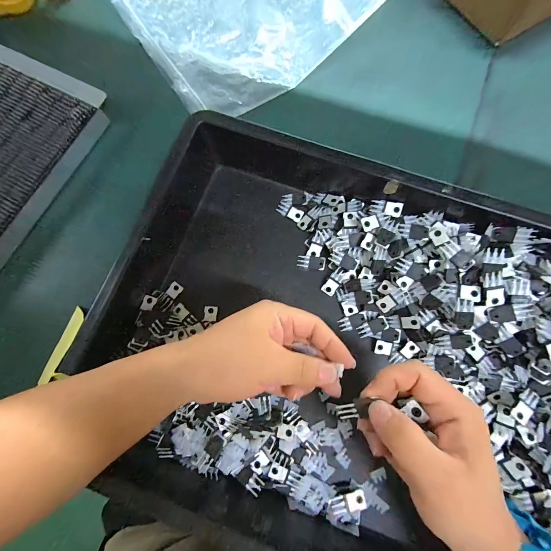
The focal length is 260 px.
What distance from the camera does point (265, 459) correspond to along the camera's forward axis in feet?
0.911

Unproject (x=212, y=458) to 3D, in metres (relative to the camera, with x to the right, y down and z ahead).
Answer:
(-0.062, 0.181, 0.262)

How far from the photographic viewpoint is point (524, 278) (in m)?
0.248

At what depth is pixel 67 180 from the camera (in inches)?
14.36

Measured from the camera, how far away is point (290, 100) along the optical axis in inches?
15.22

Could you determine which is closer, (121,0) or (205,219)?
(205,219)

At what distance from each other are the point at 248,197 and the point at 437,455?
307 mm

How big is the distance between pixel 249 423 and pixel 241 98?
42.5cm

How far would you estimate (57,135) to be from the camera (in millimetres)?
352

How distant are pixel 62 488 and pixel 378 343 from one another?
11.89 inches

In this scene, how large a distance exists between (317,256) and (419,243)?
0.367ft

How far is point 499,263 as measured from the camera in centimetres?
24.7

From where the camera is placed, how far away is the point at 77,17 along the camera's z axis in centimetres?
46.4

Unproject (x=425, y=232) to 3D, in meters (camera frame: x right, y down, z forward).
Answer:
(0.160, -0.046, 0.281)

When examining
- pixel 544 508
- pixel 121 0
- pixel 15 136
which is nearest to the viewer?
pixel 544 508

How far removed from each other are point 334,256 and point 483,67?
366 millimetres

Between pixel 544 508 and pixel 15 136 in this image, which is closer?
pixel 544 508

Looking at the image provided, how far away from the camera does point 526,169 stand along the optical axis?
0.341 metres

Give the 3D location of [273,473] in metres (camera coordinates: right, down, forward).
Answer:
(-0.002, 0.202, 0.270)

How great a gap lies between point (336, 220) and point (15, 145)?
1.435 ft

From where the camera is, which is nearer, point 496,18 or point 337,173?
point 337,173

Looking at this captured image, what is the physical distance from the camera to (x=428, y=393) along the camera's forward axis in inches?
7.14

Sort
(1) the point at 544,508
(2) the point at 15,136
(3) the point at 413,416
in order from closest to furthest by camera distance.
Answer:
(3) the point at 413,416 < (1) the point at 544,508 < (2) the point at 15,136
